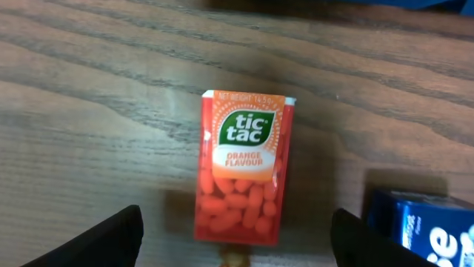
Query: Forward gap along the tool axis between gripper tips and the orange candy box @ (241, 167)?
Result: Something like 1.2 cm.
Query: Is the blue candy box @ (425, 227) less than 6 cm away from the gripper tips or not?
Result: No.
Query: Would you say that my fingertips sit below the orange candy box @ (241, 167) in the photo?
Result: Yes.
